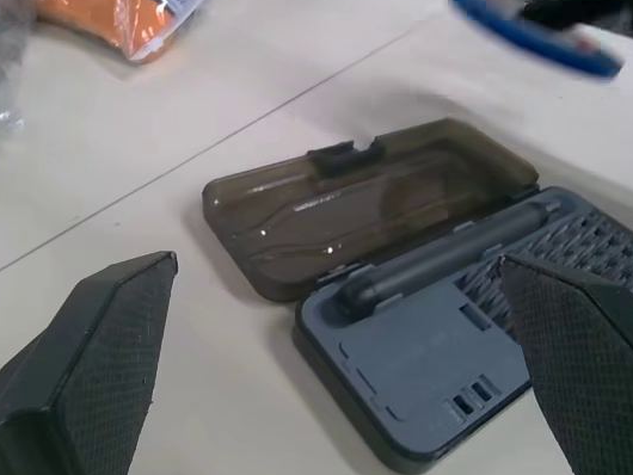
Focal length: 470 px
The depth of the spot at pixel (509,166) is 31 cm.
As for the spot at pixel (308,357) and the spot at pixel (299,241), the farther away is the spot at pixel (299,241).
In the comparison between the spot at pixel (232,185) and the spot at pixel (335,358), the closer to the camera is the spot at pixel (335,358).
Comparing how far the spot at pixel (607,270) and the spot at pixel (346,332) are from the camera, the nearer is the spot at pixel (346,332).
Between the spot at pixel (299,241) and the spot at pixel (232,185), the distance is 5 cm.
The real-world distance between the spot at pixel (346,332) and the spot at pixel (308,357) is approximately 2 cm.
The 3D distance between the spot at pixel (607,270) and the spot at pixel (335,358) comes to 16 cm.
